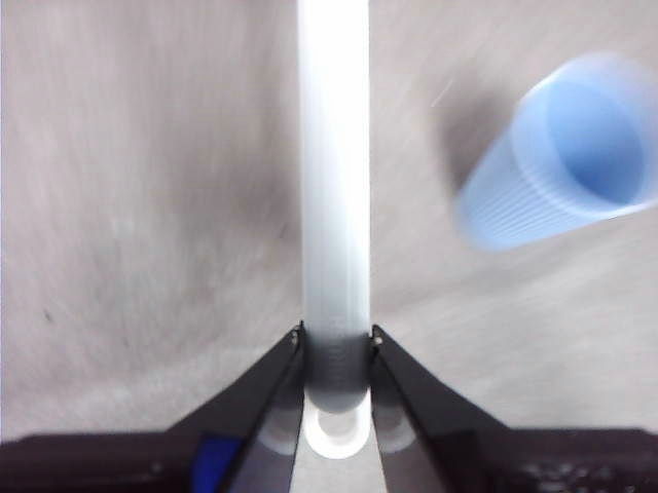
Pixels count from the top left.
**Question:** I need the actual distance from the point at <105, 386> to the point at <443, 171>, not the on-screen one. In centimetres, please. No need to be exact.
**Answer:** 27 cm or so.

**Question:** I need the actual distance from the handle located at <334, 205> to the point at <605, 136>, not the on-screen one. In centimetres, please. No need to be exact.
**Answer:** 23 cm or so.

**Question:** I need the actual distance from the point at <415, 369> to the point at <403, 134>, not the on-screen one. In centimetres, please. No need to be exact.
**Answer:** 28 cm or so.

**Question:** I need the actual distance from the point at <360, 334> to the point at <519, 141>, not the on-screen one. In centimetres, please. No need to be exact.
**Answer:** 17 cm or so.

